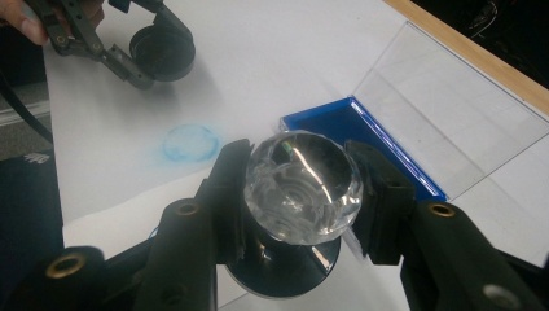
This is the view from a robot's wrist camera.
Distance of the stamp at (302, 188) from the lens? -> 83 mm
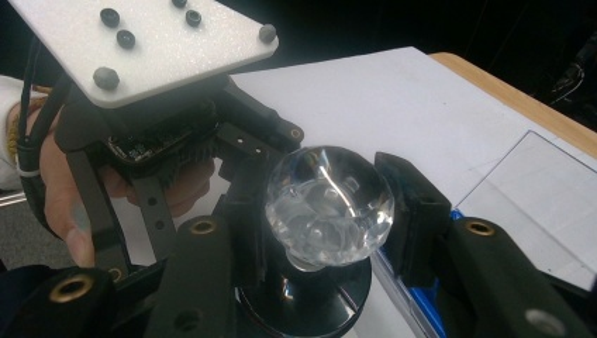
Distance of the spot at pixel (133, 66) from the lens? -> 81 mm
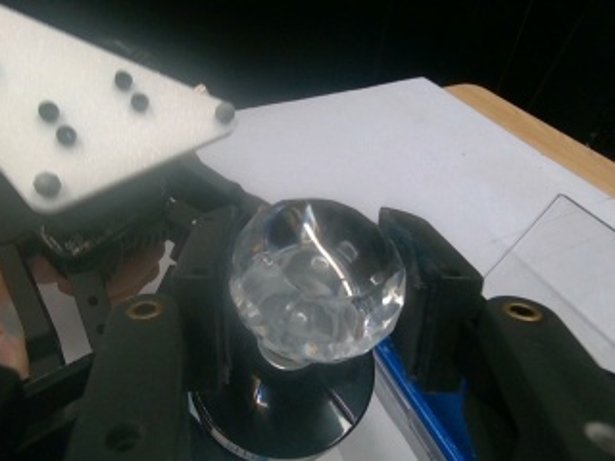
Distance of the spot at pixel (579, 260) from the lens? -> 256 mm
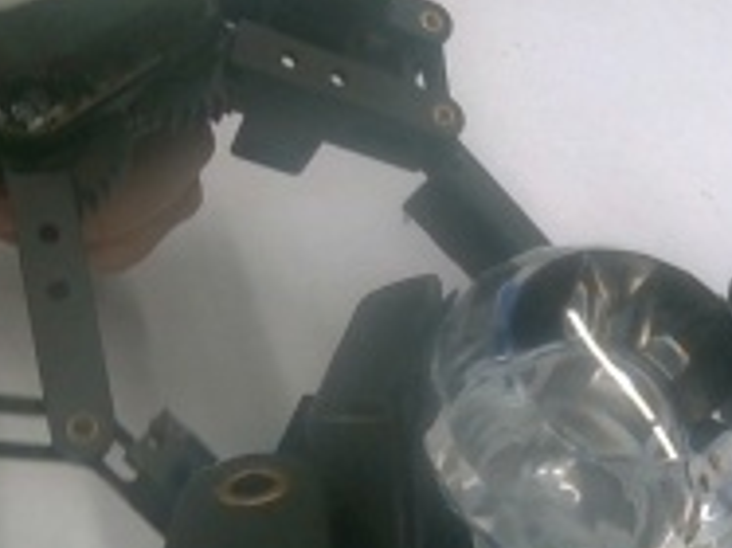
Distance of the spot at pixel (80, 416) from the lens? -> 148 mm
